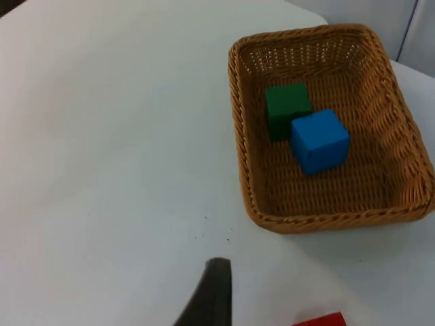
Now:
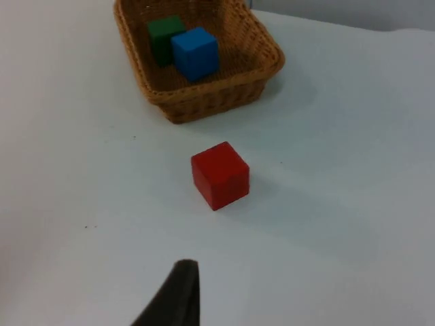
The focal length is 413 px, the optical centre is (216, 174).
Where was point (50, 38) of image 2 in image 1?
[154, 68]
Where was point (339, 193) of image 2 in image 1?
out of view
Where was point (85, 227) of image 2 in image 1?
out of view
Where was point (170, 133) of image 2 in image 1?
[270, 246]
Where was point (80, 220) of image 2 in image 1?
out of view
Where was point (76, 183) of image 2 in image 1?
[154, 294]
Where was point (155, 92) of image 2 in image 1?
[260, 215]
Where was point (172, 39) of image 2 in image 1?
[293, 123]
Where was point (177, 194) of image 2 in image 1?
out of view
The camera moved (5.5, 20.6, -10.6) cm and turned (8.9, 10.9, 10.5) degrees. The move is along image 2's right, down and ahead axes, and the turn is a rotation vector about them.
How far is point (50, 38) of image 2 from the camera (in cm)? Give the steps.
Same point in image 1: (154, 68)
Lens distortion: small
Corrected for the turn = (154, 68) rotated by (-8.9, -10.9, -10.5) degrees = (60, 151)
Shift in y = 151 - 38 = 113 px
Pixels from centre = 151 - 174 = -23 px
Depth = (focal length * move down - pixels from centre * move ahead) / shift = (413 * 20.6 - (-23) * (-10.6)) / 113 = (8507.8 - 243.8) / 113 = 8264 / 113 = 73.1 cm
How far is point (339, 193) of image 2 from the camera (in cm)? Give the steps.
Same point in image 1: out of view, so can't triangulate
Depth by eye: about 48.2 cm
